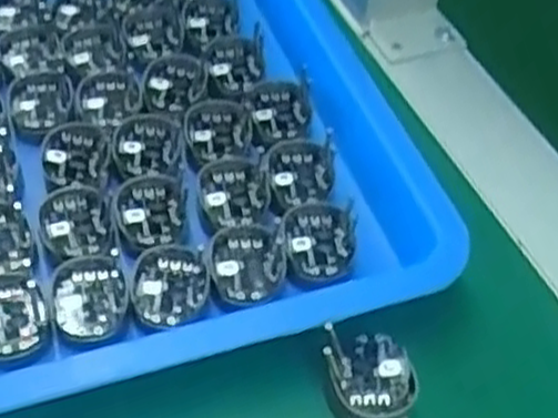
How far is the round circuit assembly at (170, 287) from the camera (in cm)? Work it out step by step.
Edges: (170, 245), (170, 328)
True span: about 2.7 cm
Span in pixels = 328 - 245 = 83 px
Focal length: about 860 px
Depth = focal length * true span / span in pixels = 860 * 2.7 / 83 = 28.0 cm
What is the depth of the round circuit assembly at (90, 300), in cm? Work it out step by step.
Edges: (90, 256), (90, 345)
True span: about 2.8 cm
Span in pixels = 345 - 256 = 89 px
Depth = focal length * true span / span in pixels = 860 * 2.8 / 89 = 27.1 cm
